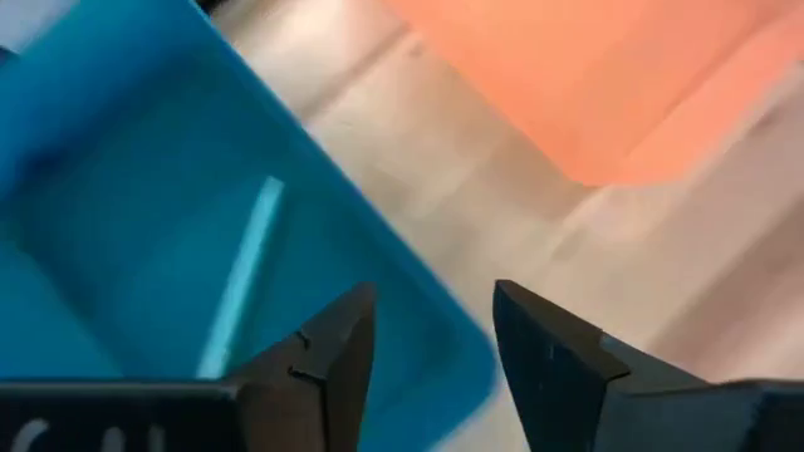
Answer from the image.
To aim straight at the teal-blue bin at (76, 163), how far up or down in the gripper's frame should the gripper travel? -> 0.4 inches up
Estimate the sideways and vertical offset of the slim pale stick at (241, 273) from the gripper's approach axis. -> 4.1 inches to the left; 1.8 inches down
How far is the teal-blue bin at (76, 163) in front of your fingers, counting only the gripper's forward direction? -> Approximately 5.8 inches
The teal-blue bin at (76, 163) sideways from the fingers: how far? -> 8.4 inches to the left
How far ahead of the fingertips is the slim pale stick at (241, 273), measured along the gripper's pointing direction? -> Approximately 4.4 inches
